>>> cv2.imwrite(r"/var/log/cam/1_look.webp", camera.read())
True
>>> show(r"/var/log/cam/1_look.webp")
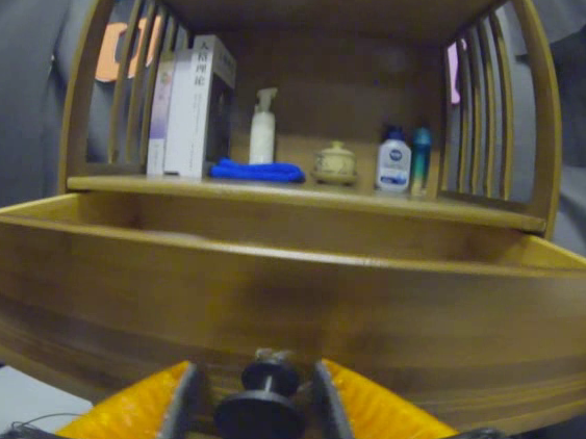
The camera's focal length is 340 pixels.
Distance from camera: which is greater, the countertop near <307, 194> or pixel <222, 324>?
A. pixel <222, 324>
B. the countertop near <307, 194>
B. the countertop near <307, 194>
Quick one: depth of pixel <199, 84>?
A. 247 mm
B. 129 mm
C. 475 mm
C. 475 mm
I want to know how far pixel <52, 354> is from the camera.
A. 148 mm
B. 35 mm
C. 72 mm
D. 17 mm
A. 148 mm
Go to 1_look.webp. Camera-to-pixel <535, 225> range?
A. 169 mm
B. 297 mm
B. 297 mm
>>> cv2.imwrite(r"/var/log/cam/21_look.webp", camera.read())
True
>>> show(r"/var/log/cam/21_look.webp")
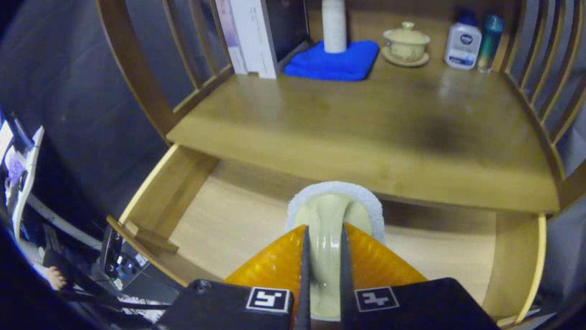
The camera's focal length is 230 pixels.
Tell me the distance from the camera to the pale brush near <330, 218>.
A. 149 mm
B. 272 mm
A. 149 mm
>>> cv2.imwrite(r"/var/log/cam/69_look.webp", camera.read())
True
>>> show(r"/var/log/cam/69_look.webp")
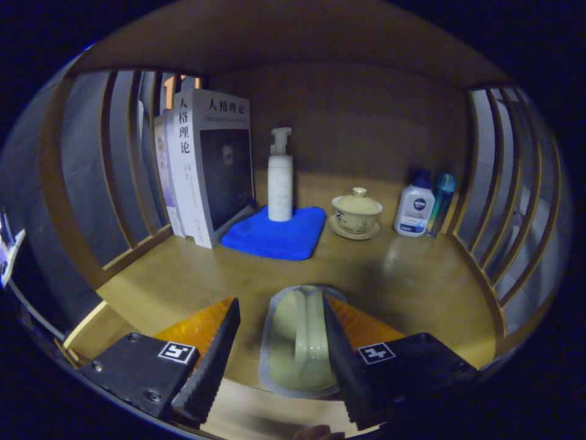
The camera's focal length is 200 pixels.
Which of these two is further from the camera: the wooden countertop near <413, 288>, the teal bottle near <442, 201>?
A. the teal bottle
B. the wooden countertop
A. the teal bottle
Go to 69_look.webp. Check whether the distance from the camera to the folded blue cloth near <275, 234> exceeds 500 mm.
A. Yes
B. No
B. No
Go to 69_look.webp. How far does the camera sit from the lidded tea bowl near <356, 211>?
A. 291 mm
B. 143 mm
A. 291 mm
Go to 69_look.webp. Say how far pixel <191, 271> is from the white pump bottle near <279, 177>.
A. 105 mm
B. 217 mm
B. 217 mm
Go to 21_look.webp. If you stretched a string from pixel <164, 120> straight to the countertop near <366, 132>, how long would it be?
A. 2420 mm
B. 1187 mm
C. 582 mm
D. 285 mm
D. 285 mm
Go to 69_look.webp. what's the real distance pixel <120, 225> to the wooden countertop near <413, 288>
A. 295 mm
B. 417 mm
B. 417 mm
